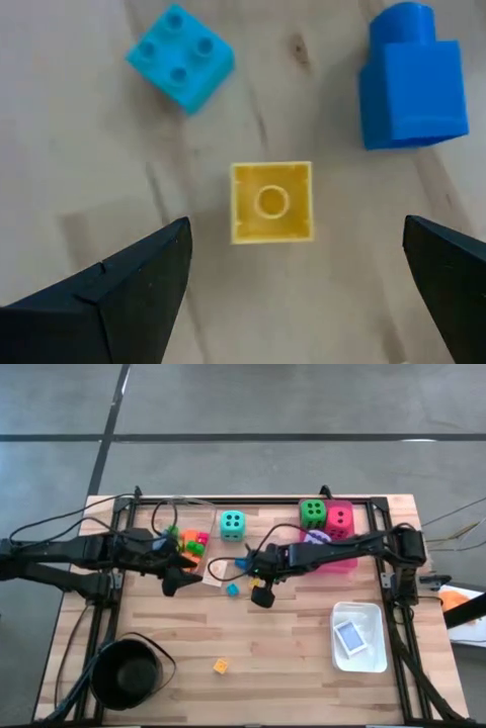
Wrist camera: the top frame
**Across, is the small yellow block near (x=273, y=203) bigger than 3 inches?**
no

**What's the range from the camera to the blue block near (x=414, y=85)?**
5.0 inches

